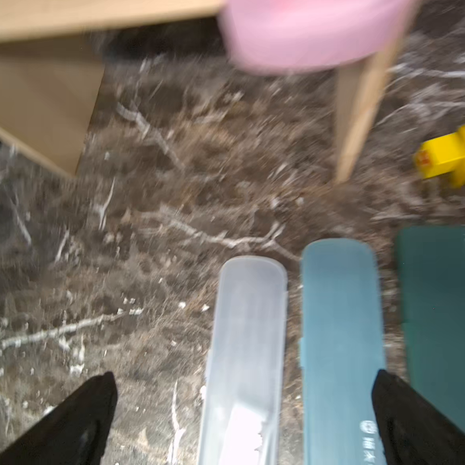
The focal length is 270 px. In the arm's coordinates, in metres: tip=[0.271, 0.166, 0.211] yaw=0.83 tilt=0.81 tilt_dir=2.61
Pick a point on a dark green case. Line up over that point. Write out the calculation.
Dark green case: pixel (450, 334)
Spot straight below the gripper: (283, 348)
Error right in the picture ~ 0.151 m
Error up in the picture ~ 0.015 m
Picture right, in the arm's axes = (cos(yaw), sin(yaw)) = (cos(0.83), sin(0.83)) = (0.675, 0.738)
Picture up, in the arm's axes = (-sin(yaw), cos(yaw)) = (-0.738, 0.675)
Move = error right * picture right + error up * picture up = 0.151 * (0.675, 0.738) + 0.015 * (-0.738, 0.675) = (0.091, 0.122) m
Target = tip + move = (0.271, 0.166) + (0.091, 0.122) = (0.362, 0.288) m
Length of the move = sqrt(0.091**2 + 0.122**2) = 0.152 m
Already lined up (within 0.02 m)? 0.152 >= 0.02, so no
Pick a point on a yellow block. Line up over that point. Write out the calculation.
Yellow block: pixel (439, 155)
Spot straight below the gripper: (283, 348)
Error right in the picture ~ 0.172 m
Error up in the picture ~ 0.179 m
Picture right, in the arm's axes = (cos(yaw), sin(yaw)) = (cos(0.83), sin(0.83)) = (0.675, 0.738)
Picture up, in the arm's axes = (-sin(yaw), cos(yaw)) = (-0.738, 0.675)
Move = error right * picture right + error up * picture up = 0.172 * (0.675, 0.738) + 0.179 * (-0.738, 0.675) = (-0.016, 0.248) m
Target = tip + move = (0.271, 0.166) + (-0.016, 0.248) = (0.255, 0.414) m
Length of the move = sqrt((-0.016)**2 + 0.248**2) = 0.249 m
Already lined up (within 0.02 m)? 0.249 >= 0.02, so no
